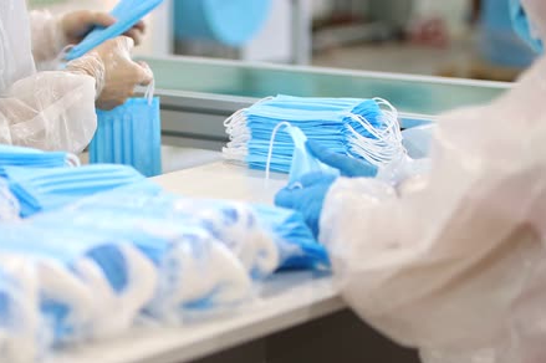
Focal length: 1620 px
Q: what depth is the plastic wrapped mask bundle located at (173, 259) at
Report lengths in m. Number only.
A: 1.29
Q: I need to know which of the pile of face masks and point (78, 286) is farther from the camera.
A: pile of face masks
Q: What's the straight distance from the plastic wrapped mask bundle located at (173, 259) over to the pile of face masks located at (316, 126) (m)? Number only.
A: 0.46
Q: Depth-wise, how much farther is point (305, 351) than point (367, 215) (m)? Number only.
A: 0.35
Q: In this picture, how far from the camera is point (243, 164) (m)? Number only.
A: 1.78
